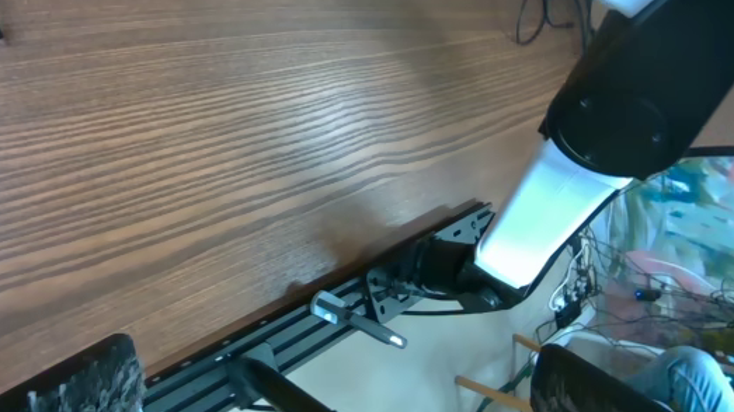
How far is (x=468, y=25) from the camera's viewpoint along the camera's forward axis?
0.63 meters

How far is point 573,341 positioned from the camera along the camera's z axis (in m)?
2.53

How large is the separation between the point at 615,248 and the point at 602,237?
0.273 ft

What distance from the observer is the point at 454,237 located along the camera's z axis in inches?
22.97

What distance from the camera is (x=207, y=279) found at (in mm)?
415

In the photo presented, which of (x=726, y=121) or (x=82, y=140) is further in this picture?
(x=726, y=121)

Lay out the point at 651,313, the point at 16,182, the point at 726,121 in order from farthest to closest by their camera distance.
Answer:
the point at 651,313, the point at 726,121, the point at 16,182

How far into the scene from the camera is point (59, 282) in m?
0.34

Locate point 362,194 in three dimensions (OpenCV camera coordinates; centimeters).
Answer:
(-0.6, -1.4, 52.7)

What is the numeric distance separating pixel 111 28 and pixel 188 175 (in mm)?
134

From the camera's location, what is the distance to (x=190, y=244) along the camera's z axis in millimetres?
404

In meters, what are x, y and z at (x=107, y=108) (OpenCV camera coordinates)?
(-0.211, -0.079, 0.356)

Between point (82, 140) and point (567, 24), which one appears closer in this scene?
point (82, 140)

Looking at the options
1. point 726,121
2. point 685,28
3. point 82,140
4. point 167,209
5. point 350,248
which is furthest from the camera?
point 726,121

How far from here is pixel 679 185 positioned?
2.17 metres

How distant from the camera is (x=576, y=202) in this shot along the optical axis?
318 mm

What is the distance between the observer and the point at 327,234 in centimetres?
49.9

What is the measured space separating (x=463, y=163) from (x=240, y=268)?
1.136 ft

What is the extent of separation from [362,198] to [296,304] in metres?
0.14

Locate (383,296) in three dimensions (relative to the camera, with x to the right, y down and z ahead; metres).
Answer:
(0.018, 0.101, 0.512)

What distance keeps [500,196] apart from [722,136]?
0.39 meters

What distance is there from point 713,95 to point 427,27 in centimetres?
42.8

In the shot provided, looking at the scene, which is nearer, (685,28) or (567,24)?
(685,28)
